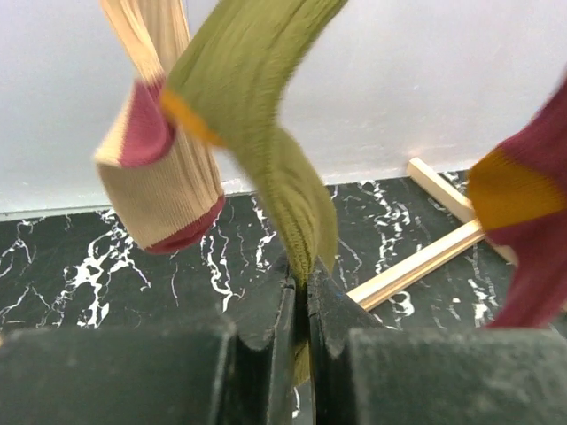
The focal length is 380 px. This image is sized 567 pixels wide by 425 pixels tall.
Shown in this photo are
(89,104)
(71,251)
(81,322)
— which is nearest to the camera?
(81,322)

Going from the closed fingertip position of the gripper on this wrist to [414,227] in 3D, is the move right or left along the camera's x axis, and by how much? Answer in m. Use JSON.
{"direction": "right", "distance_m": 0.156}

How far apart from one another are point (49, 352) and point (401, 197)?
0.505 meters

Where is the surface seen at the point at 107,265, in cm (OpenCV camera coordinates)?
(-19.0, 5.7, 42.5)

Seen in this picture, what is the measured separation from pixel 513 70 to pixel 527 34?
0.143 ft

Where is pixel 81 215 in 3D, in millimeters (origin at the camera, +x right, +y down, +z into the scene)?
(-241, 4, 472)

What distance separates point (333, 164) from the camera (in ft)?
1.678

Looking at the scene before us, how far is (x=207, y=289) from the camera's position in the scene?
1.331ft

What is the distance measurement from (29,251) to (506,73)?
0.594m

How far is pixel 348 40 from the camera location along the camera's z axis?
399mm

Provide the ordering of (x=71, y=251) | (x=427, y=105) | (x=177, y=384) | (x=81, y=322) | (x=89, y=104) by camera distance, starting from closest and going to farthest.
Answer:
(x=177, y=384) < (x=81, y=322) < (x=89, y=104) < (x=71, y=251) < (x=427, y=105)

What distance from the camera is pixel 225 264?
428mm

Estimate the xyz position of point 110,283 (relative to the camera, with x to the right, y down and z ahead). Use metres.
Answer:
(-0.180, 0.075, 0.409)

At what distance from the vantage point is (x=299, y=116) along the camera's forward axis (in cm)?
45.5

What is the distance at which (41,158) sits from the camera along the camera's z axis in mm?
447

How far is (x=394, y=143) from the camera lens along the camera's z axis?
1.655ft

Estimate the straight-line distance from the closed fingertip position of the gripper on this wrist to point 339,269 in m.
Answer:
0.284

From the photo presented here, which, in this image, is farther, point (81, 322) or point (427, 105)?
point (427, 105)

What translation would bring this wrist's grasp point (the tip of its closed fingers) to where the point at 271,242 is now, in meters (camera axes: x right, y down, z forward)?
(-0.020, 0.016, 0.302)

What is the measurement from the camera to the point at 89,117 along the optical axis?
42.1 cm

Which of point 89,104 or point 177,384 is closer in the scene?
point 177,384

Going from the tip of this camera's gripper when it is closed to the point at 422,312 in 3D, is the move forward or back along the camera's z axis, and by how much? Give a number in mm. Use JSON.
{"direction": "forward", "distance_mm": 240}

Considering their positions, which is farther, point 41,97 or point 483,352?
point 41,97

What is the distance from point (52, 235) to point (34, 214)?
45 mm

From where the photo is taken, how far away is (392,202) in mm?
497

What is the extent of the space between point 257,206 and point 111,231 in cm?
17.3

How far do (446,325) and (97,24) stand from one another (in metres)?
0.442
